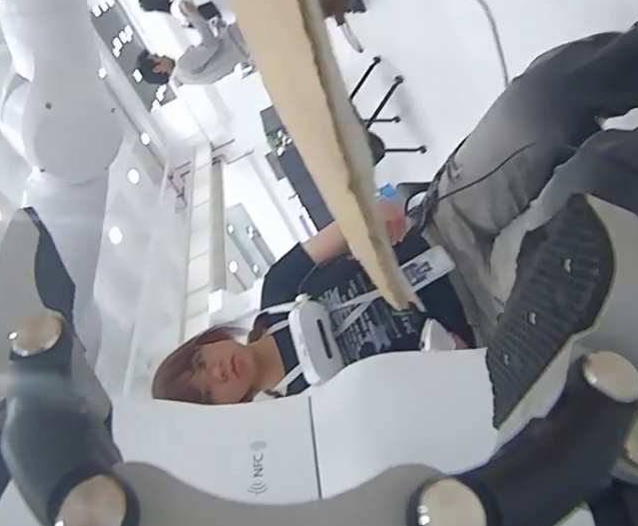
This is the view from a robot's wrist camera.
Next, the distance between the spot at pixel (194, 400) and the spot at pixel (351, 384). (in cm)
About 64 cm
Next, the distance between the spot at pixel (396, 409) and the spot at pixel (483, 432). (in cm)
About 6 cm
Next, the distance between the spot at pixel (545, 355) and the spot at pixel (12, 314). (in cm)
About 10 cm
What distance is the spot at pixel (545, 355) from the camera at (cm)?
About 8 cm
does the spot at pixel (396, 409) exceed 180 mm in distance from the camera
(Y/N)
Y
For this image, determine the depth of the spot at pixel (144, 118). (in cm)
About 672 cm
